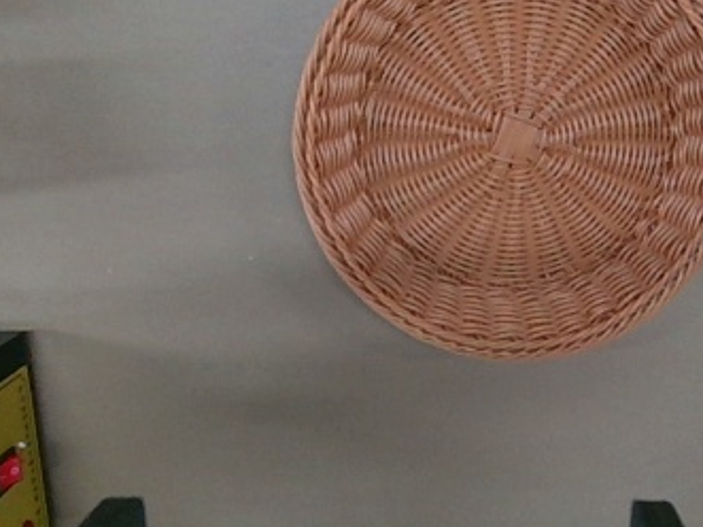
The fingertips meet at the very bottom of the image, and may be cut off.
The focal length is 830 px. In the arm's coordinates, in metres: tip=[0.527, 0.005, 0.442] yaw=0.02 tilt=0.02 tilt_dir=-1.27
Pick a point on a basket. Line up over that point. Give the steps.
Basket: pixel (519, 115)
Where the gripper would land: (432, 213)
Error right in the image ≈ 0.060 m
Error up in the image ≈ 0.069 m
Image right, in the arm's axes = (cos(yaw), sin(yaw)) = (cos(0.02), sin(0.02)) = (1.000, 0.020)
Image up, in the arm's axes = (-sin(yaw), cos(yaw)) = (-0.020, 1.000)
Move = error right · image right + error up · image up = 0.060 · (1.000, 0.020) + 0.069 · (-0.020, 1.000) = (0.059, 0.070) m
Goal = tip + move = (0.527, 0.005) + (0.059, 0.070) = (0.586, 0.075) m
Length of the move = √(0.059² + 0.070²) = 0.092 m
Lined up before moving (within 0.02 m)? 0.092 ≥ 0.02, so no
